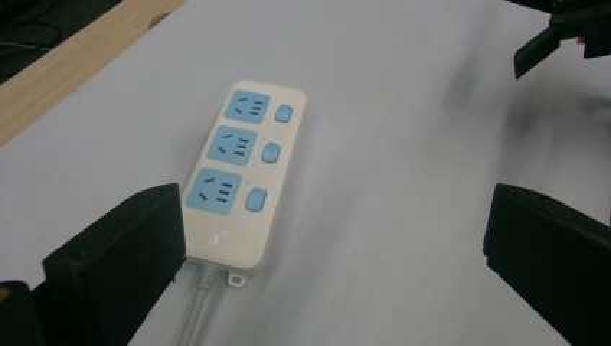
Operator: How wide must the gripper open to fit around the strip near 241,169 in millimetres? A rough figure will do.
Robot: Approximately 71mm
